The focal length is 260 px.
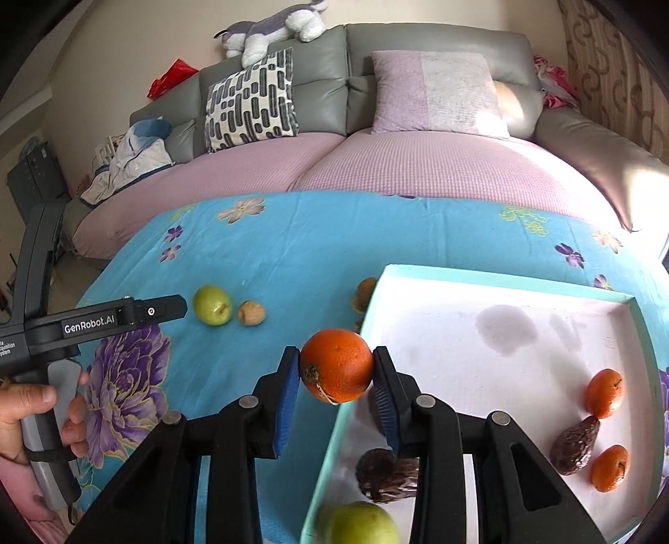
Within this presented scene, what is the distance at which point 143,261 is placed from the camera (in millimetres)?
343

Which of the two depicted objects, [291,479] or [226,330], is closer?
[291,479]

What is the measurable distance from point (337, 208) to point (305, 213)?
45 mm

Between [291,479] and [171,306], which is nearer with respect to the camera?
[291,479]

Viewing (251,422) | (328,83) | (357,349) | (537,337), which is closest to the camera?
(251,422)

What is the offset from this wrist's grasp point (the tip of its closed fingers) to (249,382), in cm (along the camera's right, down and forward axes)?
(-6.7, 3.8, 5.7)

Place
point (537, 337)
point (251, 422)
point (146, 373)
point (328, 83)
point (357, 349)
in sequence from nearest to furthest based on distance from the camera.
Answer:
point (251, 422), point (357, 349), point (537, 337), point (146, 373), point (328, 83)

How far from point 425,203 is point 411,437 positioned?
0.320m

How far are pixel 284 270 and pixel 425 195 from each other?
251mm

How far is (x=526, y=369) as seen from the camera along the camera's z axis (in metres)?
0.147

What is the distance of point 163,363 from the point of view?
205 mm

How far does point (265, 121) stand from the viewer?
2.317 feet

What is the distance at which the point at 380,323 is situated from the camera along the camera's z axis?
19.5cm

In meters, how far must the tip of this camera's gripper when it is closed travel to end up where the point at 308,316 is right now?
0.099

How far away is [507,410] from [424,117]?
0.694 meters

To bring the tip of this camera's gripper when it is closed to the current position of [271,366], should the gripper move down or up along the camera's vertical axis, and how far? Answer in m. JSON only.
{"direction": "down", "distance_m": 0.026}

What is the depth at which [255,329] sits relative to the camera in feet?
0.732

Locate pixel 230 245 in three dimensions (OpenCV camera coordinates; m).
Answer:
(-0.141, -0.059, 0.327)

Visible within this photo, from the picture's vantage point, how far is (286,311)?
0.233 meters

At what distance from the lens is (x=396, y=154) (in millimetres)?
462

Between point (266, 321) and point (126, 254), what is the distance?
378 millimetres

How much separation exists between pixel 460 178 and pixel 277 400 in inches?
17.05

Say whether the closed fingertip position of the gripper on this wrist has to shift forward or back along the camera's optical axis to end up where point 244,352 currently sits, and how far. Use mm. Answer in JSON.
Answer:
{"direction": "forward", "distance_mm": 77}

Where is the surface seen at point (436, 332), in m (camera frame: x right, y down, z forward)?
(0.081, 0.034, 0.187)

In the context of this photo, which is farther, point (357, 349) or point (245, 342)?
point (245, 342)

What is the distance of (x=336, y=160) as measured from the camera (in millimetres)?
493

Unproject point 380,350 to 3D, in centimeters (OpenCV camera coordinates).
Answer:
(2.0, 2.7, 10.7)
